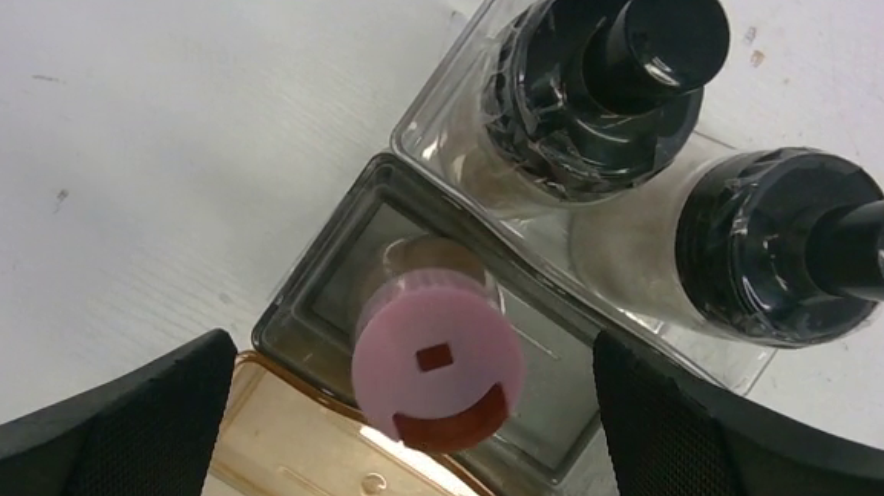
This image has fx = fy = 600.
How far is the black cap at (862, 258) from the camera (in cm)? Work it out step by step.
Actual span: about 2.2 cm
Edges: (862, 205), (862, 297)
Apparent span = 297 - 205 = 92 px
Depth = focal length * actual span / apparent span = 600 * 2.2 / 92 = 14.3 cm
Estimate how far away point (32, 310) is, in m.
0.252
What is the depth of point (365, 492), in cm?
27.2
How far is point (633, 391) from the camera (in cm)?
11.9
